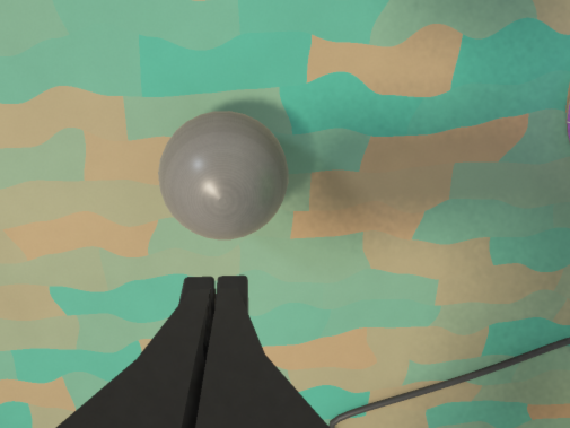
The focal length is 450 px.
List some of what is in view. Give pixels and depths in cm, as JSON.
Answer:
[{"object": "ball", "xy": [222, 175], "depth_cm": 17.0}]

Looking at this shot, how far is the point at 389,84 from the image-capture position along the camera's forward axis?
0.710ft

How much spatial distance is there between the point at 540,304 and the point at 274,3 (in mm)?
235

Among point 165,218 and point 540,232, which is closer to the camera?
point 165,218

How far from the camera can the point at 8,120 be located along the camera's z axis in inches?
8.08

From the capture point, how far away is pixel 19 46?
0.631ft

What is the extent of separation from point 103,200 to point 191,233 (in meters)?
0.048

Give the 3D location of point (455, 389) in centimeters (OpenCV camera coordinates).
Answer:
(11.2, 11.5, 30.7)

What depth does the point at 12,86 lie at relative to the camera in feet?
0.653

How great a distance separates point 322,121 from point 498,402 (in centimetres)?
23.4

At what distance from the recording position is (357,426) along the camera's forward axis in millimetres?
313

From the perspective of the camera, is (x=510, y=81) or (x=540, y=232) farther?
(x=540, y=232)

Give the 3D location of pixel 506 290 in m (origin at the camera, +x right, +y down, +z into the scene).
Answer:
(0.132, 0.046, 0.276)

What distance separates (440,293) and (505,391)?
99mm

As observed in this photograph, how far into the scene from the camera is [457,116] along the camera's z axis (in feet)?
0.744

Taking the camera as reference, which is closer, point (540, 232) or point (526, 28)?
point (526, 28)

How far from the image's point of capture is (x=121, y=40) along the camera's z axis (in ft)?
0.642

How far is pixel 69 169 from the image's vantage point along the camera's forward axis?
21.8cm
